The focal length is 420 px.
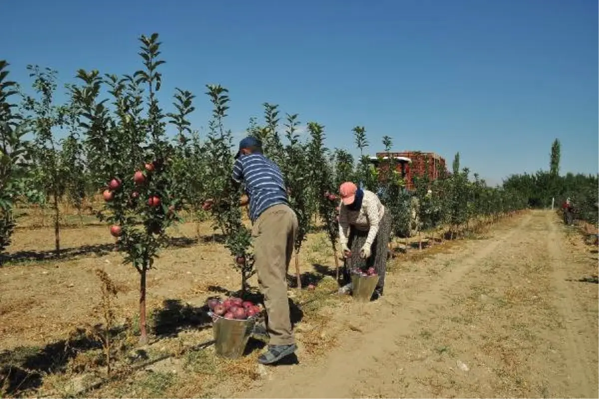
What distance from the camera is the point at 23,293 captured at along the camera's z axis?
24.2 ft

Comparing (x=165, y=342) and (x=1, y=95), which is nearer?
(x=1, y=95)

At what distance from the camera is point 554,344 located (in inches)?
222

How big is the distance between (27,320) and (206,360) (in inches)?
123

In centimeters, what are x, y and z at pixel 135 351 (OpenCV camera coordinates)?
(-193, 179, 490)

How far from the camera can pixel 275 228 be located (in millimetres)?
4664

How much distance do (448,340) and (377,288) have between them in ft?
7.28

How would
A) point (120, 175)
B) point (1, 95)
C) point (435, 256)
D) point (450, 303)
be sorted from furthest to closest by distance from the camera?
1. point (435, 256)
2. point (450, 303)
3. point (120, 175)
4. point (1, 95)

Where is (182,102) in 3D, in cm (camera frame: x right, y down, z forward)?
(-141, -117, 503)

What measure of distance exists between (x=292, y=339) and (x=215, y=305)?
3.10 feet

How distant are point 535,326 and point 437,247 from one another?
885 cm

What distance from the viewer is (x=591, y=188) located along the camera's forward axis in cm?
2816

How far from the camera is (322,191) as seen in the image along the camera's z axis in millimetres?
8492

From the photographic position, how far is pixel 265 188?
15.9ft

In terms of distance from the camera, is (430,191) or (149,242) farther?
(430,191)

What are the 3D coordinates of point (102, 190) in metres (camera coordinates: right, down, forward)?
(-2.19, -0.10, 4.64)

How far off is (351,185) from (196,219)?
341 inches

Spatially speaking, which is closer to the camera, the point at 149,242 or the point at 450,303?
the point at 149,242

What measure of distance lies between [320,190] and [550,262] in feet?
28.0

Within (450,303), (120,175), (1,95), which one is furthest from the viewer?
(450,303)

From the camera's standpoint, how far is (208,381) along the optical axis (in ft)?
14.0

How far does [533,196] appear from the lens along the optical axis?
59781 millimetres

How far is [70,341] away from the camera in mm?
5250
